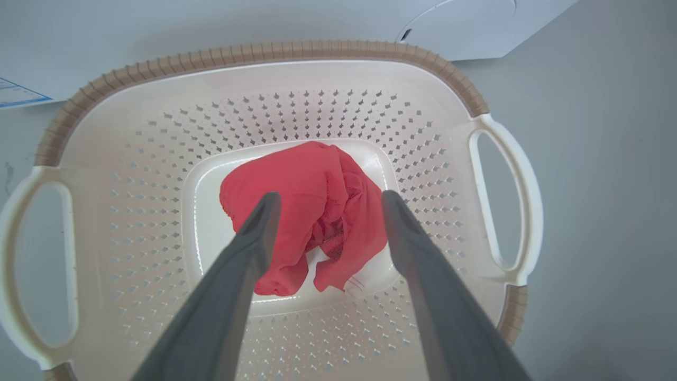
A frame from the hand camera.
[request] What is the distance between the camera and the spot at column 400, row 135, in centimetres?
[reply] It's 28.2 centimeters away.
[request] Estimate the camera's range to the spot at column 458, row 242. Report lengths in centimetres.
[reply] Roughly 23.6 centimeters from the viewpoint.
[request] is the spot at column 103, row 138 nearer to camera compared to the spot at column 307, row 361
Write 1 for yes and 0 for no.
[reply] 1
[request] Check whether the distance from the camera to the spot at column 458, row 244 exceeds 12 centimeters. Write 1 for yes and 0 for no.
[reply] 1
[request] Give the depth of the spot at column 596, row 56 relative to the camera. Report lengths in centimetres.
[reply] Close to 37.3 centimeters.
